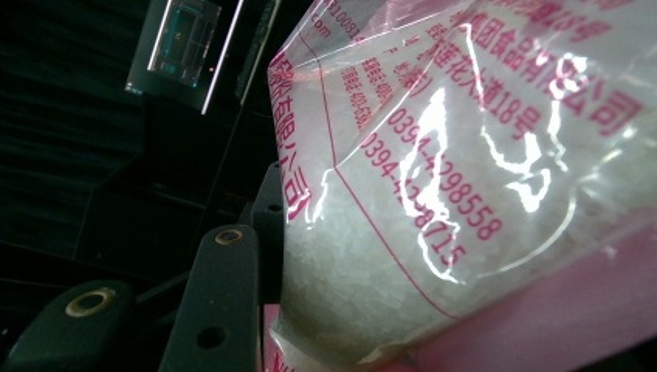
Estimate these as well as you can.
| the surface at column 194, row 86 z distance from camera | 148 centimetres |
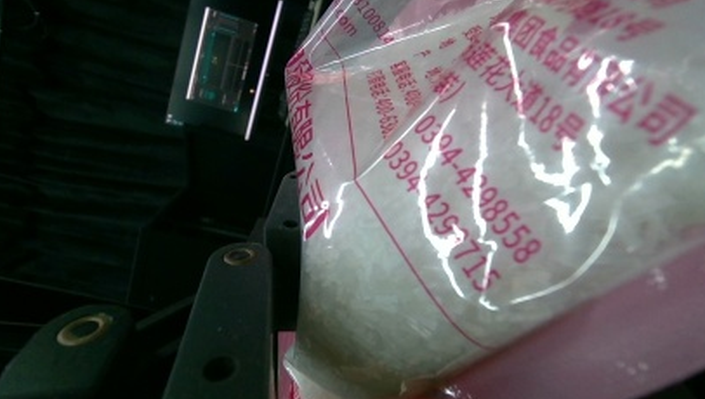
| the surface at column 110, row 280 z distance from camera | 188 centimetres |
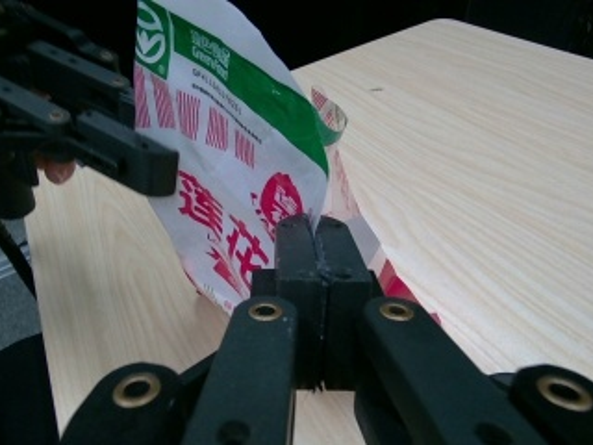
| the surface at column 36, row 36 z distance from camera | 18 centimetres |
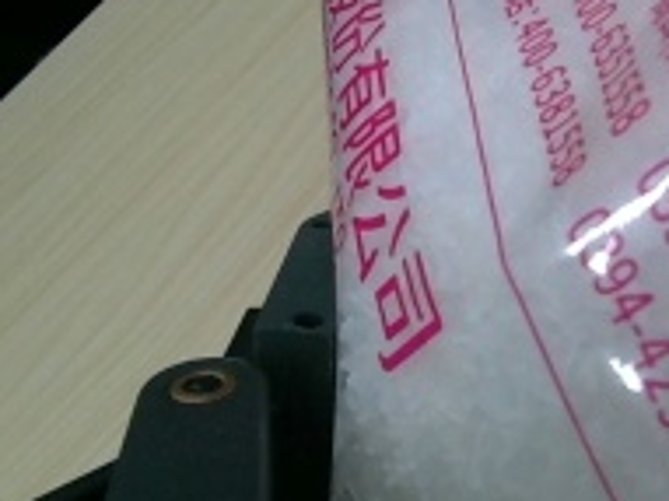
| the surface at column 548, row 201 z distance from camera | 7 centimetres |
